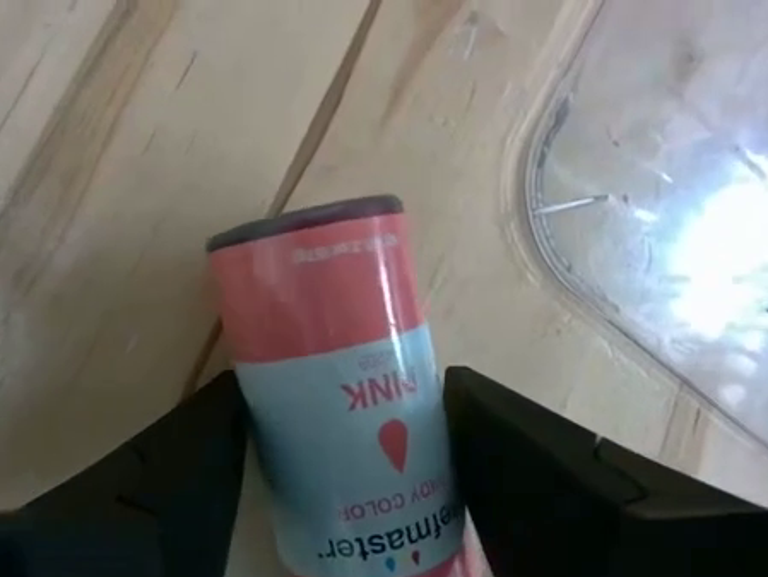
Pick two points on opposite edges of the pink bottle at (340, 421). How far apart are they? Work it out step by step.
True size ≈ 3.3 cm
Opposite edges: (253, 441), (442, 399)
Size in the image = √((442 − 253)² + (441 − 399)²) = 194 px
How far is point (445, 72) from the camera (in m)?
0.12
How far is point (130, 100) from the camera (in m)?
0.10
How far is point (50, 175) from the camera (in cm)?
9.8
